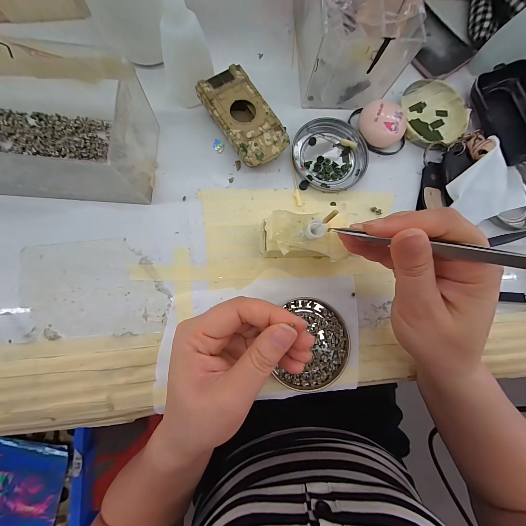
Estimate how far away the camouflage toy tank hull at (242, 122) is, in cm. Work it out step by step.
Edges: (215, 75), (274, 159)
True span ≈ 10.3 cm
Apparent span = √((274 - 215)² + (159 - 75)²) = 103 px
Focal length ≈ 220 px
Distance from the camera = focal length · true span / apparent span = 220 · 10.3 / 103 = 22.0 cm
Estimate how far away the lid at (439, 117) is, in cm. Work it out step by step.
Edges: (403, 111), (470, 111)
True span ≈ 7.6 cm
Apparent span = 470 - 403 = 67 px
Distance from the camera = focal length · true span / apparent span = 220 · 7.6 / 67 = 25.0 cm
